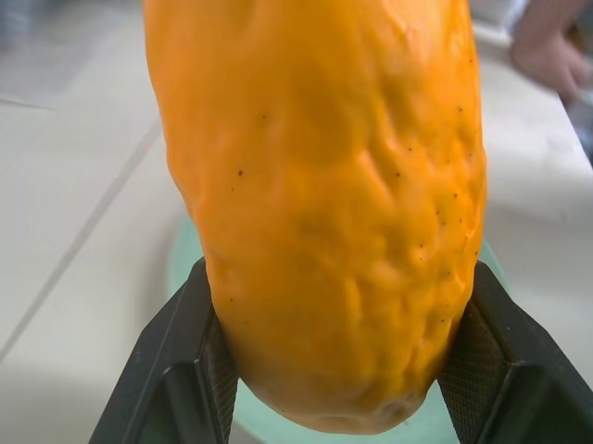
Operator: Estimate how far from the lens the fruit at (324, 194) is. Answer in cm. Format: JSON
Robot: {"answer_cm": 5.1}
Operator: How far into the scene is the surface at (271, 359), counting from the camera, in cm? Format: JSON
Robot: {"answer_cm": 6.2}
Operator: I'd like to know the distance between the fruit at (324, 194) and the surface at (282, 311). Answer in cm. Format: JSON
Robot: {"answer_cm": 2.0}
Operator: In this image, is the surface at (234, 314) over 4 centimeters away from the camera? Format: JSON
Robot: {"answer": true}
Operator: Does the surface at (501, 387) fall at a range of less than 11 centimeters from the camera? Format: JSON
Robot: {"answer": true}
